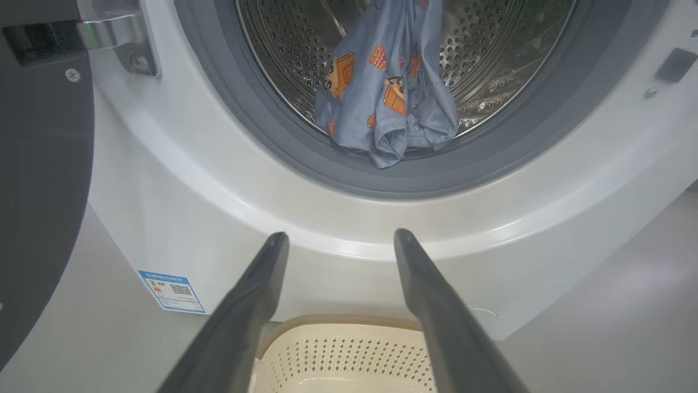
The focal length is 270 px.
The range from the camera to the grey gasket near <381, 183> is 26.7 cm.
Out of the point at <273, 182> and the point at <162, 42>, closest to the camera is the point at <162, 42>.
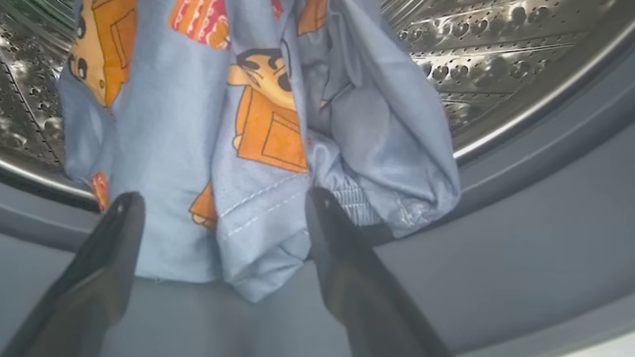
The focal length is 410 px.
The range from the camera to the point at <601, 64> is 17.8 cm.
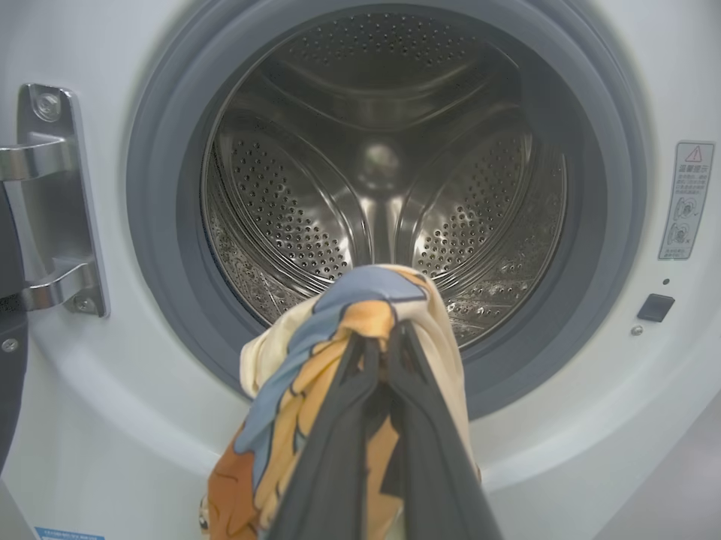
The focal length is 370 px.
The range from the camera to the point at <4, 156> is 17.2 cm.
